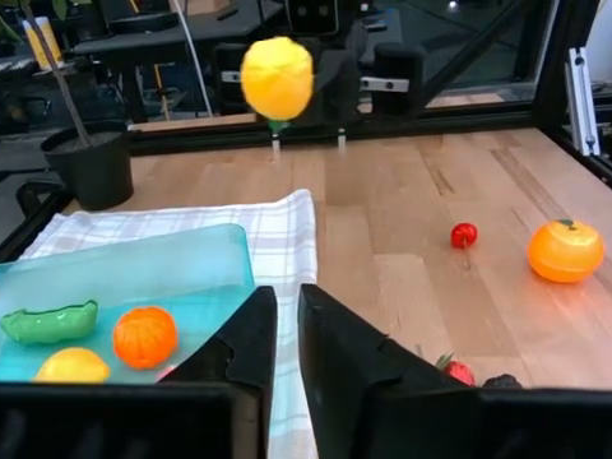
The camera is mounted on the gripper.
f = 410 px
Which side should I shove the green pod from, right or left, so it slides out of the frame across the closer side edge?
Answer:
right
Which side of the gripper, left or right, faces toward the green pod in the camera image?
Answer:
left
Reading the picture upward from its lower edge, which comes last, the yellow fruit located at (276, 68) or the green pod?
Answer:
the yellow fruit
